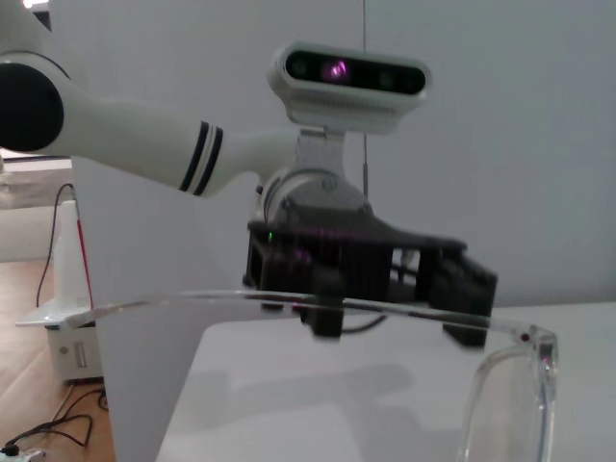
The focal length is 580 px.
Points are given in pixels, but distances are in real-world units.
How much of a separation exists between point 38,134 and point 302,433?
0.336 meters

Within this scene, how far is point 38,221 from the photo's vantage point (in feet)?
15.267

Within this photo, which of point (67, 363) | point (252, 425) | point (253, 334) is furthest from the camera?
point (67, 363)

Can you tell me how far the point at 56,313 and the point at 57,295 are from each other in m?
0.080

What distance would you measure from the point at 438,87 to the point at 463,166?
0.110 metres

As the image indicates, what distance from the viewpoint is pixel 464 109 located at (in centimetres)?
75.1

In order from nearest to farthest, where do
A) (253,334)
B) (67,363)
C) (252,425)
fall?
(252,425) → (253,334) → (67,363)

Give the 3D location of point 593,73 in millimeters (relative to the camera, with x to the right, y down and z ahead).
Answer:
(352, -200, 742)

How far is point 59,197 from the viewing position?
2127mm

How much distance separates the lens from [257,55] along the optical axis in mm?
725

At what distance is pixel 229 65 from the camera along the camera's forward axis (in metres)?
0.728

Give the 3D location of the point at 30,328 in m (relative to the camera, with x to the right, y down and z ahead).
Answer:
(-1.261, 0.428, 2.615)

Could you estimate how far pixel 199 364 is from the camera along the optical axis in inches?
26.25

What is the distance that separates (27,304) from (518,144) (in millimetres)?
2783

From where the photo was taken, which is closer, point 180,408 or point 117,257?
point 180,408

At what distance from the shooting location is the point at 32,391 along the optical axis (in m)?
2.067

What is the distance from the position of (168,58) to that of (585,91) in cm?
52.6

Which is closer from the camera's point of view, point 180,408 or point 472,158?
point 180,408

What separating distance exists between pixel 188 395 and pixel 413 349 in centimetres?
26.5

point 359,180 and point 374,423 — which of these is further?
point 359,180

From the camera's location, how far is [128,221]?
78.5 centimetres

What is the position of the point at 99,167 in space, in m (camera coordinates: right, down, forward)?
(-0.280, -0.084, 0.766)

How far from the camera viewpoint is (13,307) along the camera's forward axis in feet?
9.521
